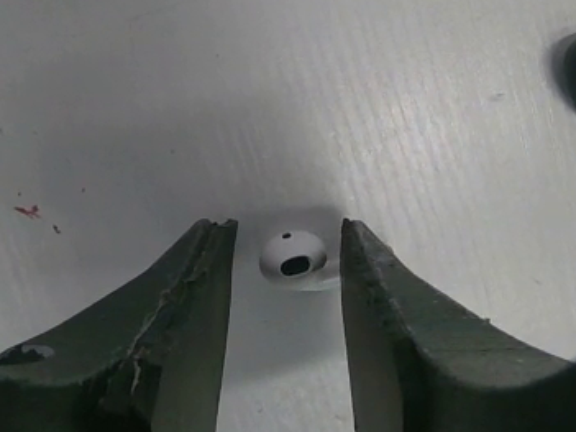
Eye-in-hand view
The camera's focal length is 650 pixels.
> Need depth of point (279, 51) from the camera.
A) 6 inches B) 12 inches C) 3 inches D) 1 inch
A
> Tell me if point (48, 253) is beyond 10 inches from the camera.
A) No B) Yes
A
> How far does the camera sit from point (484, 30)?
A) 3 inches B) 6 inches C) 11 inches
B
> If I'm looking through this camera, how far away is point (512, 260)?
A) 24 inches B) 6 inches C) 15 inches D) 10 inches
B
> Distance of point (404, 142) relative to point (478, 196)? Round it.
1 inch
